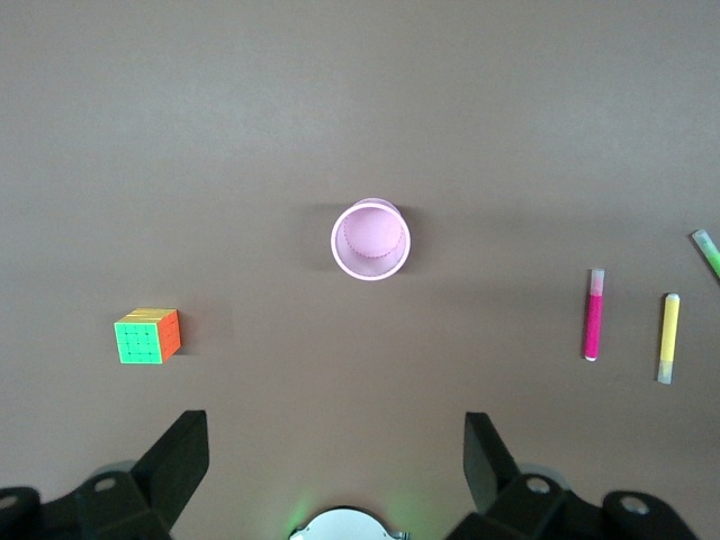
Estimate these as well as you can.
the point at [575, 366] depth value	62.4cm
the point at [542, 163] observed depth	55.6cm
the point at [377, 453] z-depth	67.6cm
